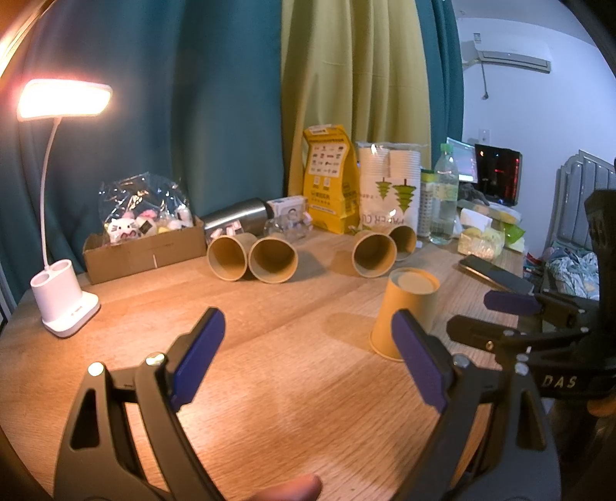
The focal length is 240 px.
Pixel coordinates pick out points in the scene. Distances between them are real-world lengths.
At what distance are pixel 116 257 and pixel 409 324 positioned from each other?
0.448 m

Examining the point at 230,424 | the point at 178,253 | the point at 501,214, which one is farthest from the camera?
the point at 501,214

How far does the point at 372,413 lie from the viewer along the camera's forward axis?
0.157m

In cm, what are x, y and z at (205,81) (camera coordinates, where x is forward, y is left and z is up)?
(36.8, 21.2, 35.5)

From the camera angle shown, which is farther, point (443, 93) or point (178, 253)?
point (443, 93)

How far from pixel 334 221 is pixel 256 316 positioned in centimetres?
35.7

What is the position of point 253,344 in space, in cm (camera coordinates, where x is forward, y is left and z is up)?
(23.6, 5.7, -10.0)

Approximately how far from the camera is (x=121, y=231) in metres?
0.315

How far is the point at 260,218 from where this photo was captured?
514mm

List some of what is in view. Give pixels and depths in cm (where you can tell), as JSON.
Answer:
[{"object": "desk", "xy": [270, 370], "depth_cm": 20.4}, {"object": "lit lamp", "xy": [56, 294]}, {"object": "paper cup", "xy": [410, 293], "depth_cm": 19.3}, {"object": "cardboard box", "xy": [143, 253], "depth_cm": 35.8}]

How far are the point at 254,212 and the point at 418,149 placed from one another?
39.3 centimetres

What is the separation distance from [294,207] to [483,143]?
1987 mm

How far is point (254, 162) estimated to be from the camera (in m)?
0.532

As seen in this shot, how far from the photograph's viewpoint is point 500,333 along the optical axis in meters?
0.097

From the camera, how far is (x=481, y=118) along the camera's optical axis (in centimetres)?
142.5

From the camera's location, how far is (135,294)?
30.1cm

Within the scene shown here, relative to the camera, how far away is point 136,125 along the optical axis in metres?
0.343

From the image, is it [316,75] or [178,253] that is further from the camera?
[316,75]
